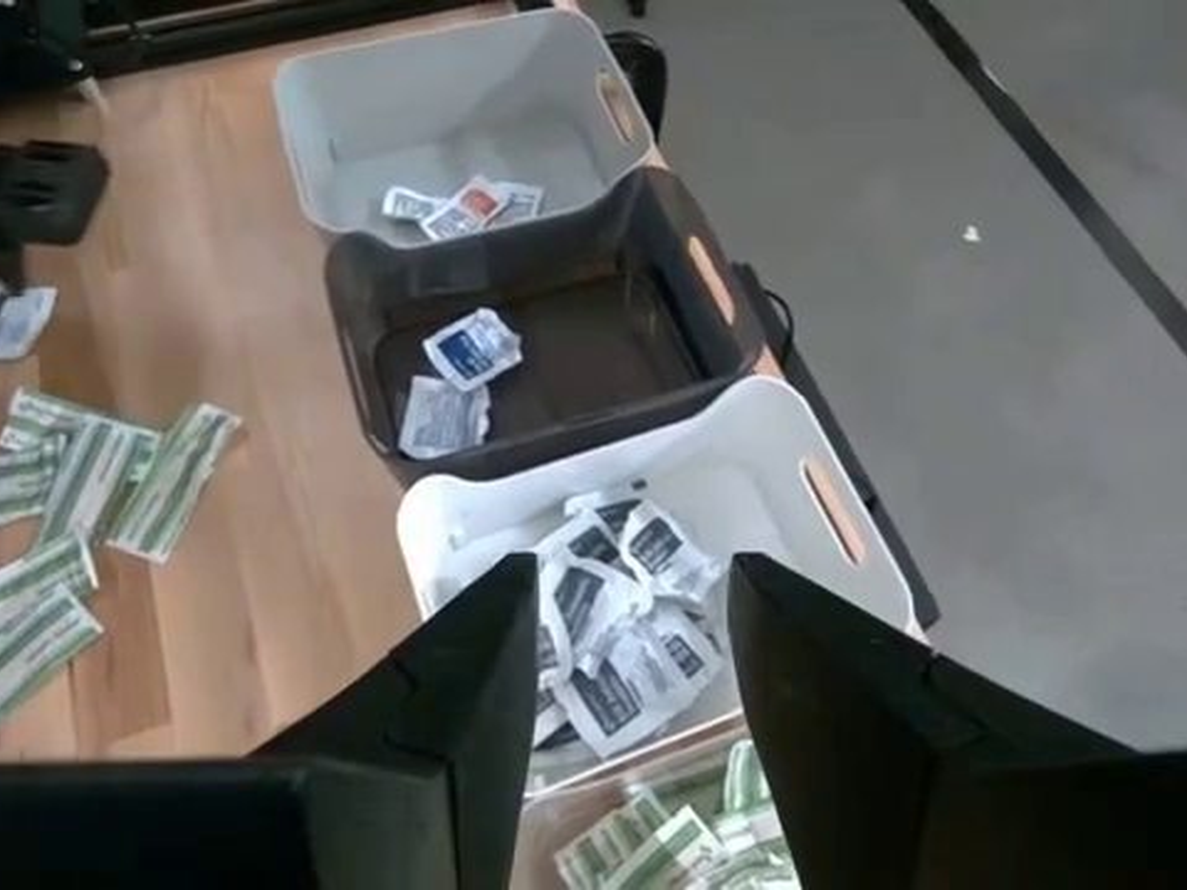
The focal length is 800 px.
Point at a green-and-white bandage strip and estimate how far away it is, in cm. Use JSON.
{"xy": [161, 505], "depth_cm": 41.7}
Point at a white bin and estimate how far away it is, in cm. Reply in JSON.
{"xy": [728, 466], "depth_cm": 43.4}
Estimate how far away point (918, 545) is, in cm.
132.4
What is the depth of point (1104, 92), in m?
1.862
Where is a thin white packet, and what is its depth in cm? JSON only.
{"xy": [473, 349], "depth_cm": 46.0}
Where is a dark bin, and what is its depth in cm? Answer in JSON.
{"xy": [589, 280], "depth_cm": 49.2}
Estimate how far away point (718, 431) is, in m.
0.406
